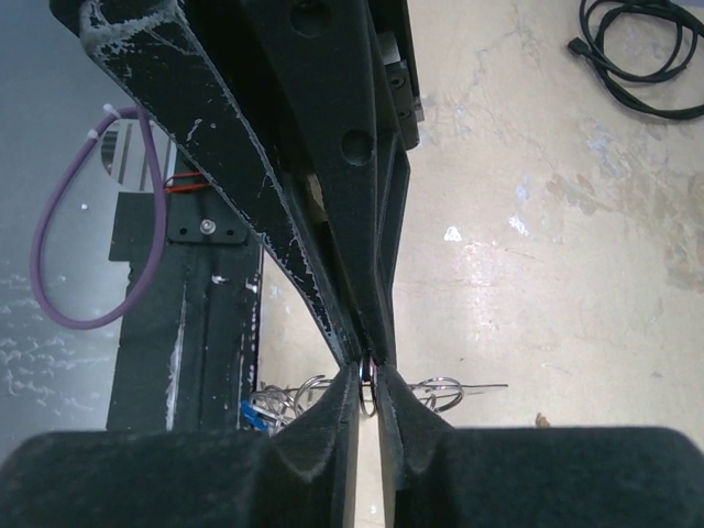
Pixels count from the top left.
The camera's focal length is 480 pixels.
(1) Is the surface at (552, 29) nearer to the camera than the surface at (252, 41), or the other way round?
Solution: the surface at (252, 41)
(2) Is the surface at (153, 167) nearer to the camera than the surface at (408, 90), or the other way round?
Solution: the surface at (408, 90)
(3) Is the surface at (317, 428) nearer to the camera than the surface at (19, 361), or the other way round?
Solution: the surface at (317, 428)
